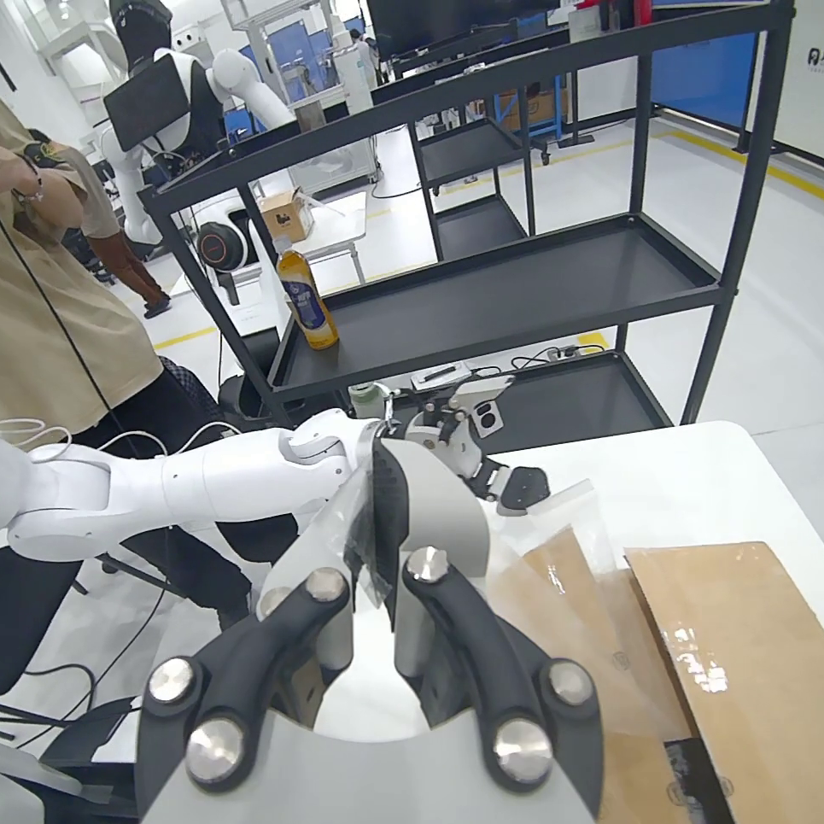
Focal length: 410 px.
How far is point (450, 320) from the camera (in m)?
0.75
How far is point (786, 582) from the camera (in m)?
0.28
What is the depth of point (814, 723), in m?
0.22
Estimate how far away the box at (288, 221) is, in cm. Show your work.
Physical size ≈ 20.5 cm
Edge pixels: (280, 194), (295, 241)
Size in the image = sqrt((295 - 280)^2 + (241 - 194)^2) = 49 px
Depth = focal length * physical size / size in the image = 410 * 20.5 / 49 = 171.5 cm
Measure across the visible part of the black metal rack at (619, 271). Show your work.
Physical size ≈ 81.0 cm
Edge pixels: (202, 298), (758, 206)
Size in the image = sqrt((758 - 202)^2 + (298 - 206)^2) = 564 px
